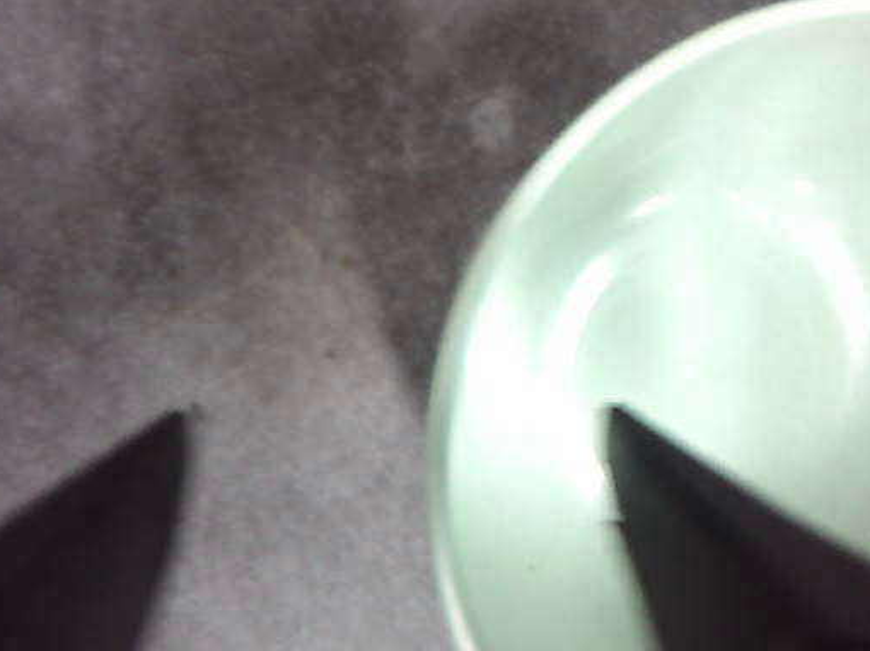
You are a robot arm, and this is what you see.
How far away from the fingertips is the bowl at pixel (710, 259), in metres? ~0.075 m
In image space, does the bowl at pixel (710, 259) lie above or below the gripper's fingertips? above
